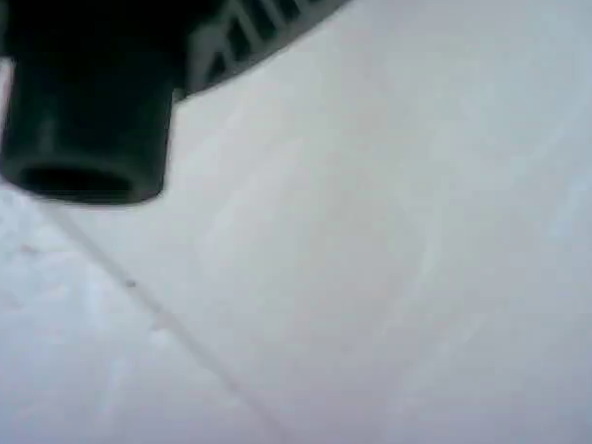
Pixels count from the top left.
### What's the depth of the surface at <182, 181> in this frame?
26.6 cm from the camera.

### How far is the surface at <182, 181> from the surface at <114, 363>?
12.4 cm or so.

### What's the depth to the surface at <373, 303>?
27.2 cm from the camera.

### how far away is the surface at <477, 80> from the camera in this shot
Approximately 25.9 cm.

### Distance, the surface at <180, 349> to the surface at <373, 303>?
I get 12.5 cm.

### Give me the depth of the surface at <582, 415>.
27.8 cm.

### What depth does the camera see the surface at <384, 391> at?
I'd say 27.7 cm.

